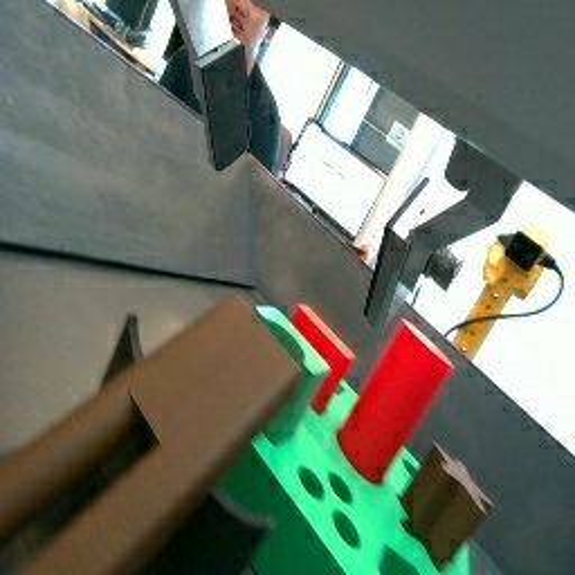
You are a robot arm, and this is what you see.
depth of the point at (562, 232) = 2.22m
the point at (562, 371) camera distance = 2.47m
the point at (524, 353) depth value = 2.55m
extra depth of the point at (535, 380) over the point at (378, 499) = 2.22m
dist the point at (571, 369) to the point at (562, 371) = 0.05m
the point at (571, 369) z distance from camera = 2.45m
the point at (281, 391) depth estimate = 0.19m
